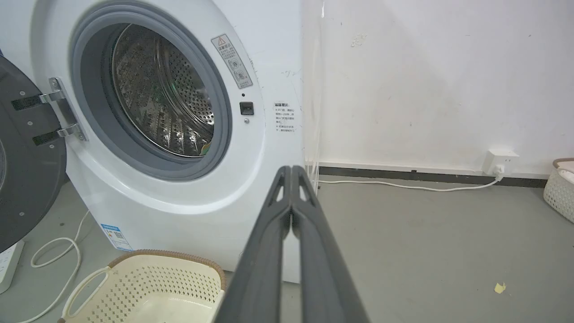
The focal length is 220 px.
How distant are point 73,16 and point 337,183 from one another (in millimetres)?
916

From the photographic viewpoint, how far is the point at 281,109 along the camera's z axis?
33.5 cm

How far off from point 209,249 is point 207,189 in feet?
0.614

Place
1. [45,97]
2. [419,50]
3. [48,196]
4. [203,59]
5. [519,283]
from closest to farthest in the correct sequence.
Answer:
[203,59]
[45,97]
[48,196]
[519,283]
[419,50]

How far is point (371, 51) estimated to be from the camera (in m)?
0.730

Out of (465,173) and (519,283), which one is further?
(465,173)

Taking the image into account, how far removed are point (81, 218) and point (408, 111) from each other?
4.437 feet

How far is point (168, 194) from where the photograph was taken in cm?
51.9

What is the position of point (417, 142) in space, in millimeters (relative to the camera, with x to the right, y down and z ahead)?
(519, -61, 846)

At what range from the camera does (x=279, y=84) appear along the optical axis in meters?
0.317

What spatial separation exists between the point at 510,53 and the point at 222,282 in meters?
1.040

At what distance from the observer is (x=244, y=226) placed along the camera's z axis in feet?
1.595

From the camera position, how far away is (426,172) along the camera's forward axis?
0.884 meters

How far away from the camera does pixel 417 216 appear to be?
29.94 inches

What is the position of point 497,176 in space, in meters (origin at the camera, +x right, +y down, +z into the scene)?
(0.815, 0.071, 0.805)

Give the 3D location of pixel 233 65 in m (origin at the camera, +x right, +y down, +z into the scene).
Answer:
(-0.078, -0.143, 0.338)

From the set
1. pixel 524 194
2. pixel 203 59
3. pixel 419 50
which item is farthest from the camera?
pixel 524 194

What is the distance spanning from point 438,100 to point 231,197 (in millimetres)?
776

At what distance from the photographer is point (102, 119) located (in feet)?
1.545

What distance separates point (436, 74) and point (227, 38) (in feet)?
2.387

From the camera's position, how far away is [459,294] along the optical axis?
0.529 m

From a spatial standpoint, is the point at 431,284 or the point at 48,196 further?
the point at 431,284
